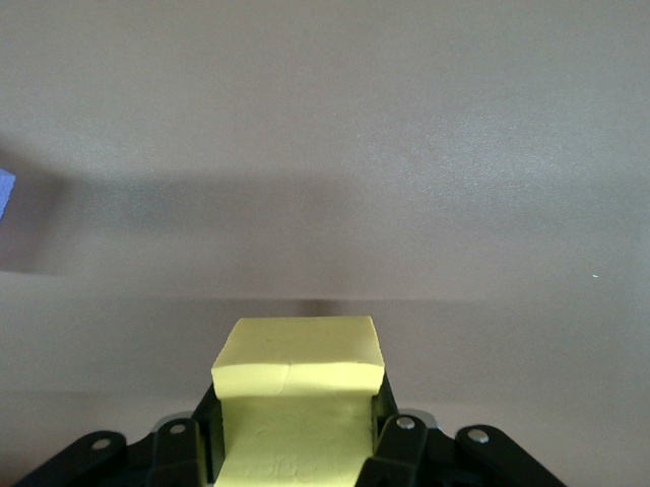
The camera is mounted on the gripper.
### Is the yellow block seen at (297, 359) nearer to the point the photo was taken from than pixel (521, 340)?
yes

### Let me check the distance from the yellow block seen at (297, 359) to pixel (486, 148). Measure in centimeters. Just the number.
15.5

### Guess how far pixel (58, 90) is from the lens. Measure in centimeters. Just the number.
21.1

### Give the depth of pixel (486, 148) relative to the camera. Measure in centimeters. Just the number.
21.2

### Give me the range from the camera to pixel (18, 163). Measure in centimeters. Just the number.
21.7

